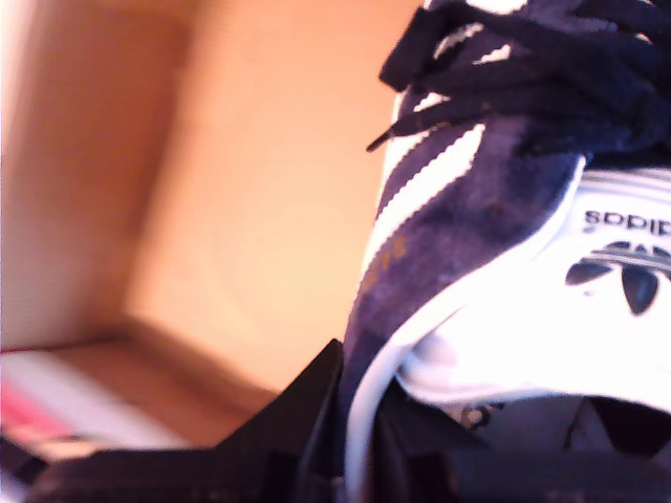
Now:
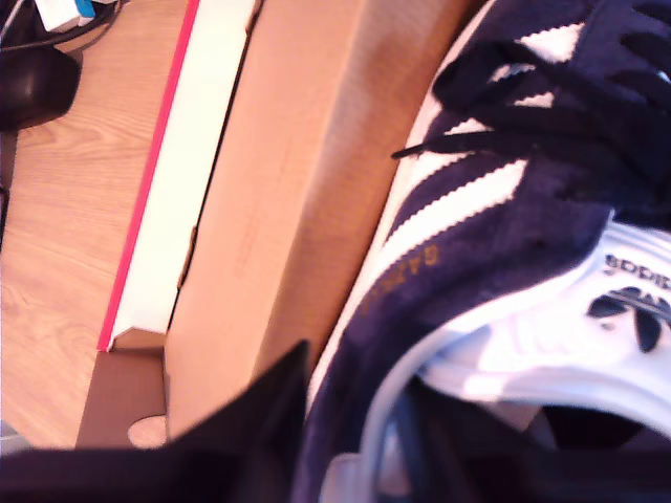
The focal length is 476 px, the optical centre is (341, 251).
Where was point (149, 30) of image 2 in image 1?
out of view
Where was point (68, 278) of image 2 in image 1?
out of view
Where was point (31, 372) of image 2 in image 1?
out of view
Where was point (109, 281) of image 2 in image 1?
out of view
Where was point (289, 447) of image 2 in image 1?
on the gripper
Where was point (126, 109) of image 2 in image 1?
out of view
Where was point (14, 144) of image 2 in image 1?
out of view
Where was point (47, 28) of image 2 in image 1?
out of view
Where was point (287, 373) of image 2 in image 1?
on the gripper
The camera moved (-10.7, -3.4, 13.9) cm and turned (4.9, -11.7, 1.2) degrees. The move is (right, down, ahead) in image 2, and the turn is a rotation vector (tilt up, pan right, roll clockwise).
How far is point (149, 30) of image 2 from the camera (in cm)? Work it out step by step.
Match in image 1: out of view, so can't triangulate
Depth ≈ 42.2 cm
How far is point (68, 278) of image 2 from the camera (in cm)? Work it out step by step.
Match in image 1: out of view, so can't triangulate
Depth ≈ 43.2 cm
